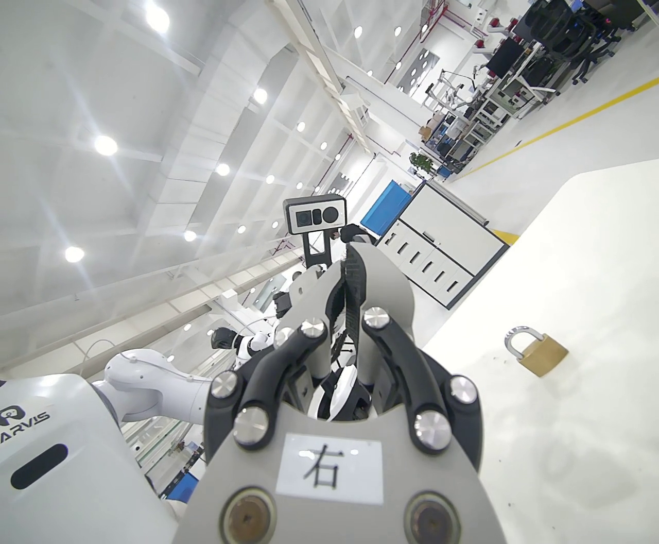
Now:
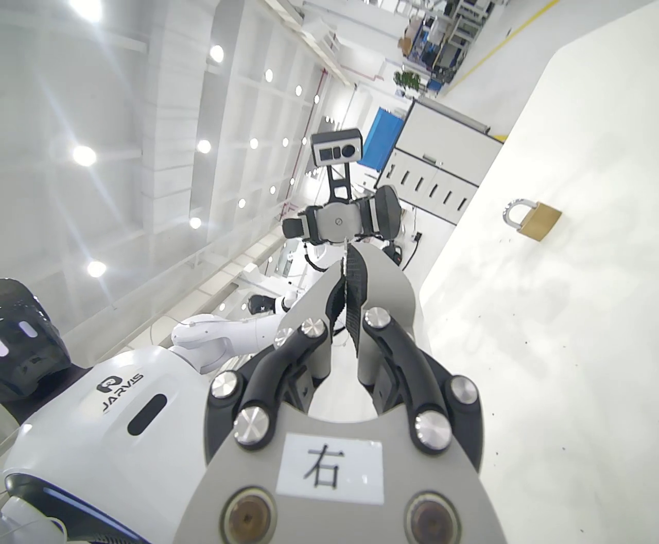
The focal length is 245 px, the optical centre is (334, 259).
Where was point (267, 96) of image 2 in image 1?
[294, 143]
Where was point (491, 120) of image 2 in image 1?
[491, 215]
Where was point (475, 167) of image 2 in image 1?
[471, 255]
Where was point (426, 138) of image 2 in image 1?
[429, 217]
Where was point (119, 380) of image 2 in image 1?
[22, 414]
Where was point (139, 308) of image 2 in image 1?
[101, 306]
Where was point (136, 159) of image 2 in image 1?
[153, 163]
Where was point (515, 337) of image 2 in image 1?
[498, 491]
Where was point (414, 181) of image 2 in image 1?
[410, 253]
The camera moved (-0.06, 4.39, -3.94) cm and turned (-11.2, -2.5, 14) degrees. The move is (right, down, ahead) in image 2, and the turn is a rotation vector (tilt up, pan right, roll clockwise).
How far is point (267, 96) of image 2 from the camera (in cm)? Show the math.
Same point in image 1: (294, 143)
Lens distortion: small
With the camera's turn undone = (294, 143) rotated by (11.2, 2.5, -14) degrees = (265, 94)
Disparity in x = 265 − 267 = -2 px, too small to triangulate
Depth by eye ≈ 456.7 cm
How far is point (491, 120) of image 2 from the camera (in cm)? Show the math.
Same point in image 1: (491, 215)
Lens distortion: small
With the camera's turn undone = (491, 215) rotated by (11.2, 2.5, -14) degrees = (496, 118)
Disparity in x = 496 − 491 = 5 px, too small to triangulate
Depth by eye ≈ 265.7 cm
